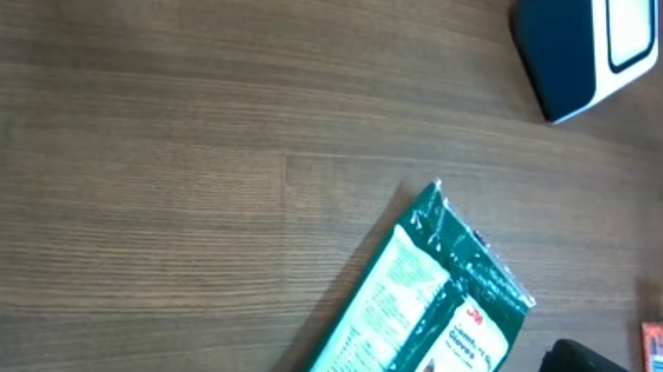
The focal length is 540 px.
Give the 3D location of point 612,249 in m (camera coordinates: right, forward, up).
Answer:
(0.244, 0.510, -0.056)

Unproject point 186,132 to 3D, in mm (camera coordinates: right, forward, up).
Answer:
(-88, 318, 32)

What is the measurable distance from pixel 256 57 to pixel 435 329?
0.218 meters

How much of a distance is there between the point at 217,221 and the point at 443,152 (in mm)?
188

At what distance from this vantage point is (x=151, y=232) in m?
0.299

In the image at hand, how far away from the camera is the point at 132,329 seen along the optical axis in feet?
0.940

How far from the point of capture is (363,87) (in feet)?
1.286

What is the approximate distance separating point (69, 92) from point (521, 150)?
13.84 inches

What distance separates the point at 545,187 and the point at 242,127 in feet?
0.895

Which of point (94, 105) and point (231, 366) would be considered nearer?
point (94, 105)

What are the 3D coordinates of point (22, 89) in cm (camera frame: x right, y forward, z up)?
(-16.6, 27.2, 5.2)

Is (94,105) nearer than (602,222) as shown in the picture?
Yes

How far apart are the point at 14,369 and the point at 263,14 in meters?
0.258

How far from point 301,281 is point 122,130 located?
5.64 inches

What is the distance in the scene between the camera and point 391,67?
408 mm

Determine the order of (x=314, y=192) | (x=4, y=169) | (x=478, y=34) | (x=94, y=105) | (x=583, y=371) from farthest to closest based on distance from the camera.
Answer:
(x=478, y=34), (x=314, y=192), (x=94, y=105), (x=4, y=169), (x=583, y=371)

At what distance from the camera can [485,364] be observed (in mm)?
399

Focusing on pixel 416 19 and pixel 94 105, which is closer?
pixel 94 105

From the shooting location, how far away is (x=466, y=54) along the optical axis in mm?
452

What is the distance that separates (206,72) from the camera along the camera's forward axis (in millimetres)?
330

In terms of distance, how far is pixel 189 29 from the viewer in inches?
12.92

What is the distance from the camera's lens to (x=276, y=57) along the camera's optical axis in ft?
1.175

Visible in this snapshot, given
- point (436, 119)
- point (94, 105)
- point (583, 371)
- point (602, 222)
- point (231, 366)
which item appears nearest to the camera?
point (583, 371)
